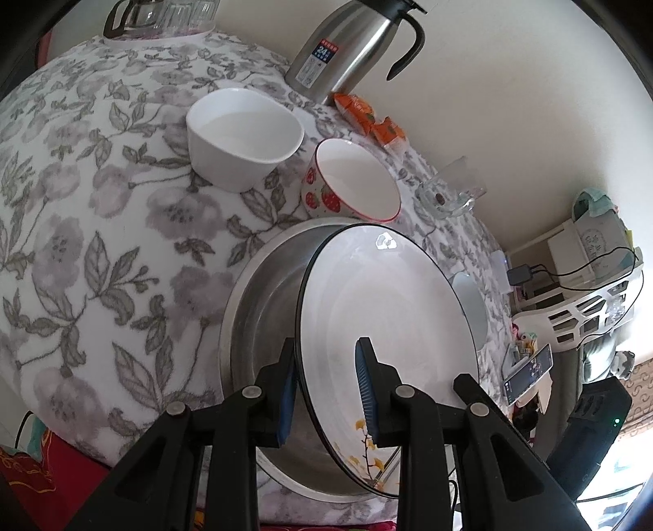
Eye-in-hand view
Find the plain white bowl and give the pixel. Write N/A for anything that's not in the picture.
x=245, y=139
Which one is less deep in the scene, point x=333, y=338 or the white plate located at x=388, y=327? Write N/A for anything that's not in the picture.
point x=333, y=338
